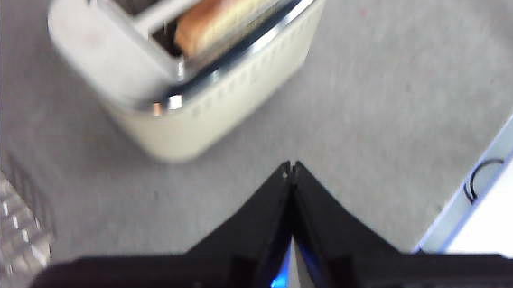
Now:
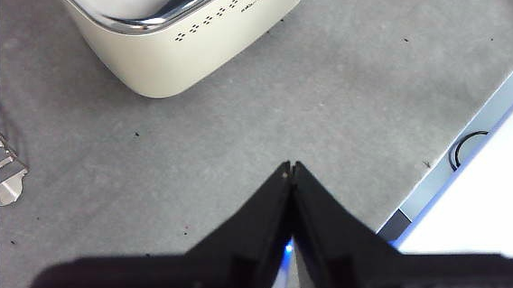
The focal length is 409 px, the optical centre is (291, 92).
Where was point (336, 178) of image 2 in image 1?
hidden
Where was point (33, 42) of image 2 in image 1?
[59, 115]
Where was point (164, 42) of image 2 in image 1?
[182, 118]
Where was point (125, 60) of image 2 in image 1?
[145, 132]
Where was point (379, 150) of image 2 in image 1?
[390, 199]
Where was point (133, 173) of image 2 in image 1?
[154, 236]
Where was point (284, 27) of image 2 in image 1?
[291, 86]
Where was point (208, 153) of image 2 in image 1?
[224, 211]
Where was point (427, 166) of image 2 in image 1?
[439, 209]
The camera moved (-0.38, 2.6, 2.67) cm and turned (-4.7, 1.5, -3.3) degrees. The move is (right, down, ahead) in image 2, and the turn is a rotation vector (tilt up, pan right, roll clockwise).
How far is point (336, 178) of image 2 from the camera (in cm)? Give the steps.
In image 1: hidden, so can't triangulate
Depth by eye ~ 46.1 cm
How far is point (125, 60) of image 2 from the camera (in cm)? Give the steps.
In image 1: (145, 132)
Lens distortion: small
With the camera's turn undone = (145, 132) rotated by (4.7, -1.5, 3.3) degrees = (132, 90)
Shift in y = 90 - 60 = 30 px
Pixels from centre = 90 - 92 = -2 px
Depth = (focal length * move down - pixels from centre * move ahead) / shift = (409 * 2.6 - (-2) * 2.67) / 30 = (1063.4 - (-5.34)) / 30 = 1068.74 / 30 = 35.6 cm
